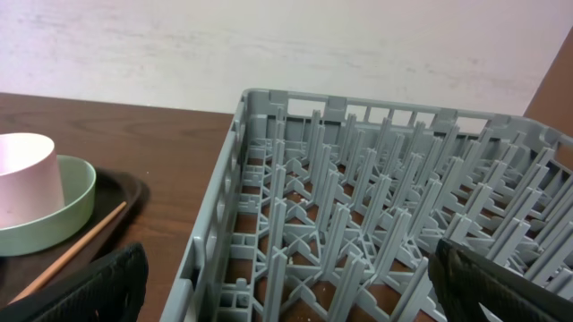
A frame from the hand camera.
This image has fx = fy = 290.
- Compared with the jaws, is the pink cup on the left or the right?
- left
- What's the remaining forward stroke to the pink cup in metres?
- ~0.142 meters
